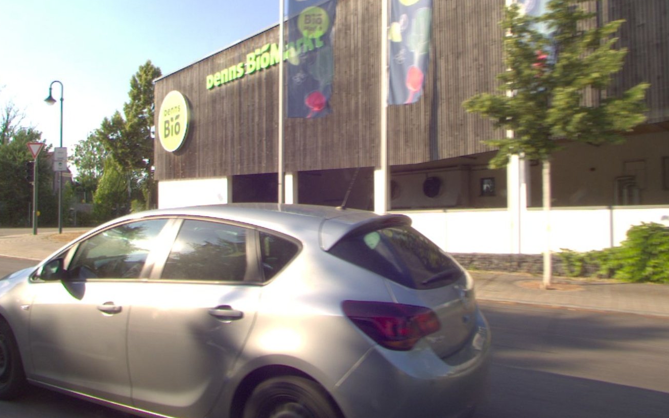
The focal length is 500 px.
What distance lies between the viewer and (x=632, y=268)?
31.4 feet

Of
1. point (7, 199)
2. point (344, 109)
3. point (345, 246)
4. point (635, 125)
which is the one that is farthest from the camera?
point (7, 199)

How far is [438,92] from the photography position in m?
14.8

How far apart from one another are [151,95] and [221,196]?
11747 mm

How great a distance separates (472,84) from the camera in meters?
14.0

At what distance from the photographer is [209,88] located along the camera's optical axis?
2351cm

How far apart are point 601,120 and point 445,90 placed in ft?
20.8

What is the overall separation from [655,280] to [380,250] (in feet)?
29.0

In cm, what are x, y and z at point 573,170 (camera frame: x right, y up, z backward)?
(846, 134, -1835)

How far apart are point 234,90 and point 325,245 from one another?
818 inches

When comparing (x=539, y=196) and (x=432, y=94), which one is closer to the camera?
(x=432, y=94)

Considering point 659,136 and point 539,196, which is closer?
point 659,136

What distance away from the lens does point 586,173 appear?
18066mm

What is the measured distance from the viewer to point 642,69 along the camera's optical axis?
36.7 feet

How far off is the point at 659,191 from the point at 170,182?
21.6 m

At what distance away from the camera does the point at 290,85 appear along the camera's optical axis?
14.3m

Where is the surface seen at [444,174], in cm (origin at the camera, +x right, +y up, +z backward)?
(451, 139, -2108)

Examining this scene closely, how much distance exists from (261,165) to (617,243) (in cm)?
1319

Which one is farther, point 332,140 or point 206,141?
point 206,141

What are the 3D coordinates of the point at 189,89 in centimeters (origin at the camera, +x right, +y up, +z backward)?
(-739, 588, -2497)

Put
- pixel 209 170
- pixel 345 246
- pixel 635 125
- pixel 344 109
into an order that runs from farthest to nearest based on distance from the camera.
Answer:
pixel 209 170, pixel 344 109, pixel 635 125, pixel 345 246

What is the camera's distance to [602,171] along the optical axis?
17722 millimetres

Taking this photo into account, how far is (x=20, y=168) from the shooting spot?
39.4 m
